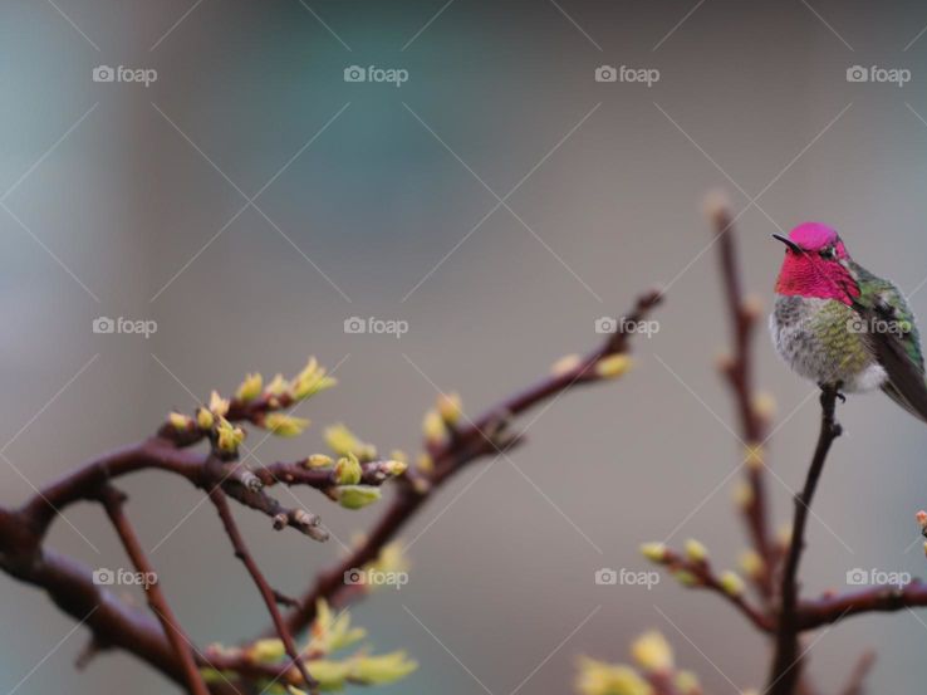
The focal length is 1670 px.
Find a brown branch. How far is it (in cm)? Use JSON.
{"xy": [745, 399], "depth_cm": 51.1}
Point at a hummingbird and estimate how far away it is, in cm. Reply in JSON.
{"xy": [848, 326], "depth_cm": 50.6}
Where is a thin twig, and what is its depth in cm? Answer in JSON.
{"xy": [266, 596], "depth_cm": 41.9}
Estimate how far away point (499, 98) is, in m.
0.68
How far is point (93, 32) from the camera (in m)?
0.64
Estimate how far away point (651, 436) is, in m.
0.66
